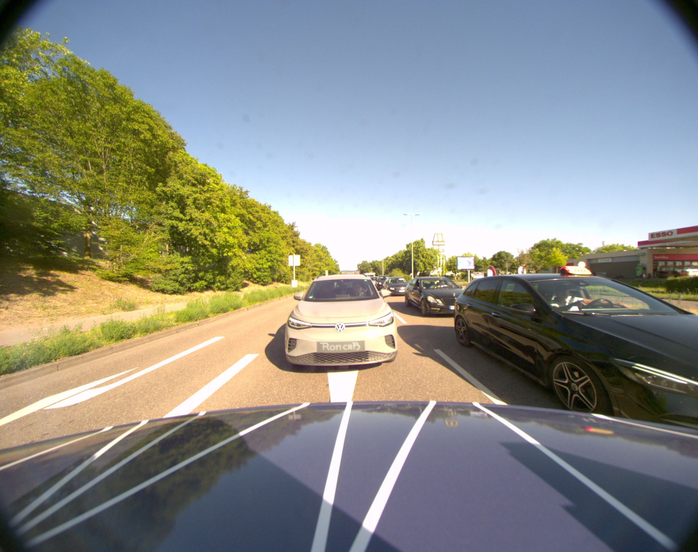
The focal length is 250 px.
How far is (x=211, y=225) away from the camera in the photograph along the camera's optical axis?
16571mm

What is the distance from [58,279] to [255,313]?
8.60 meters

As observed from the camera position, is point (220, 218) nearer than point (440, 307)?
No

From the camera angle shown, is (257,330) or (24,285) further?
(24,285)

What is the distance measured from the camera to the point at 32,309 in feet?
27.9

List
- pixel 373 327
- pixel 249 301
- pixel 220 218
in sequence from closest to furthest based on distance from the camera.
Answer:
pixel 373 327 < pixel 249 301 < pixel 220 218

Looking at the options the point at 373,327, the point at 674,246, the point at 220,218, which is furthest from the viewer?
the point at 674,246

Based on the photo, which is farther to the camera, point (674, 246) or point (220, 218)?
point (674, 246)

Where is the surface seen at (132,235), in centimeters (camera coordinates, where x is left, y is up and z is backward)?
(1436, 282, -1613)

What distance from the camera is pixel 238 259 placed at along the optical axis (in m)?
20.4

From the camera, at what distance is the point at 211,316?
984 centimetres

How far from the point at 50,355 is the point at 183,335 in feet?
10.7

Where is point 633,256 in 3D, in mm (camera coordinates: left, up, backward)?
(-41866, 3214, -36240)

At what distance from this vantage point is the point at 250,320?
10426mm

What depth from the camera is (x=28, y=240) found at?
998 centimetres

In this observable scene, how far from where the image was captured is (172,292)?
50.5 ft

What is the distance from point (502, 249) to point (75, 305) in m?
75.5

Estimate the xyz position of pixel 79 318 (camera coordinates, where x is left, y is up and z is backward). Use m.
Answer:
(9.83, -1.43, -8.88)

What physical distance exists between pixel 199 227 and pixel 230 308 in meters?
6.51

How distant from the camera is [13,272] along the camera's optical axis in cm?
1002

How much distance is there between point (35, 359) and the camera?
170 inches

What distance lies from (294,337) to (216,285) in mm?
17755

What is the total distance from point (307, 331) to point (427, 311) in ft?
19.7
